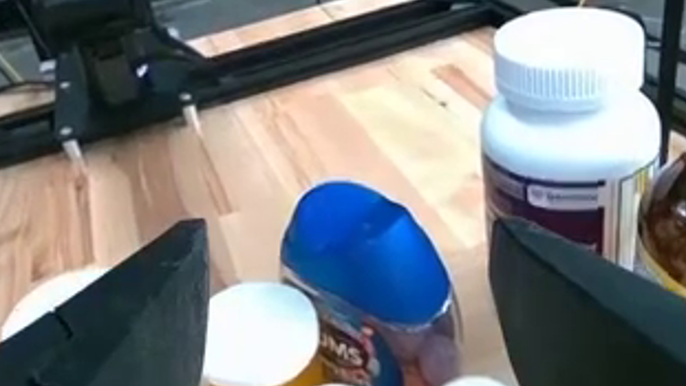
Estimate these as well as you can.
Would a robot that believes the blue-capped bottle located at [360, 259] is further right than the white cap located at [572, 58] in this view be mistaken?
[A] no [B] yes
B
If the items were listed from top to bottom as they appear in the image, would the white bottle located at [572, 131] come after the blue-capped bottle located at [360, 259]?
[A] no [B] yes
A
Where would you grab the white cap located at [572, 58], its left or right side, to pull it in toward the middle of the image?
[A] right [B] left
B
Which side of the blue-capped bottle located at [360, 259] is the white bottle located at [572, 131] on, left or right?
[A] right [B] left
A
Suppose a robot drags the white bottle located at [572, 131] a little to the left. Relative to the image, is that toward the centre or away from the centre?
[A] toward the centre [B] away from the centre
A
